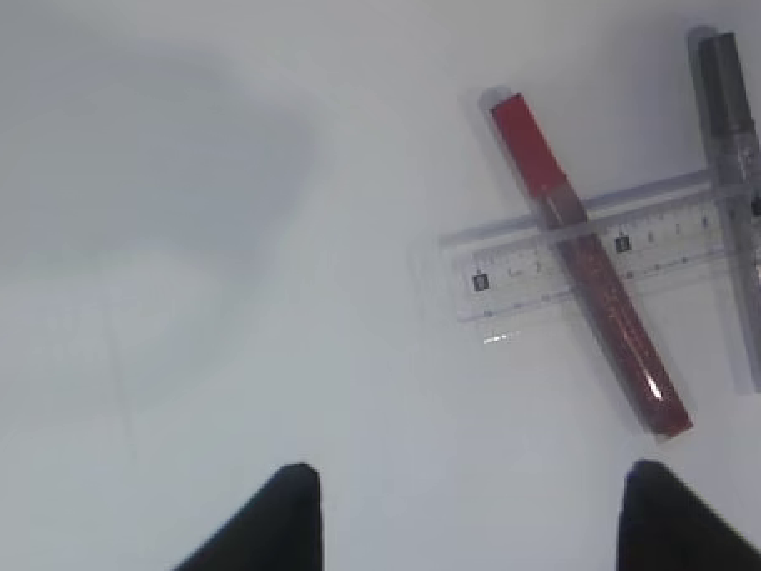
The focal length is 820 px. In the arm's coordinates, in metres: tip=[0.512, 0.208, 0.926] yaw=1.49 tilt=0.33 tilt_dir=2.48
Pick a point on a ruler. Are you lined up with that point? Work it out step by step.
Ruler: pixel (663, 234)
Spot straight below the gripper: (381, 353)
Offset right in the image ≈ 0.097 m
Offset up in the image ≈ 0.040 m
Image right, in the arm's axes = (cos(yaw), sin(yaw)) = (cos(1.49), sin(1.49)) = (0.081, 0.997)
Image up, in the arm's axes = (-sin(yaw), cos(yaw)) = (-0.997, 0.081)
Move = offset right × image right + offset up × image up = 0.097 × (0.081, 0.997) + 0.040 × (-0.997, 0.081) = (-0.032, 0.100) m
Target = tip + move = (0.512, 0.208) + (-0.032, 0.100) = (0.480, 0.308) m
Distance to move = √((-0.032)² + 0.100²) = 0.105 m
Lined up (within 0.02 m)? 0.105 ≥ 0.02, so no
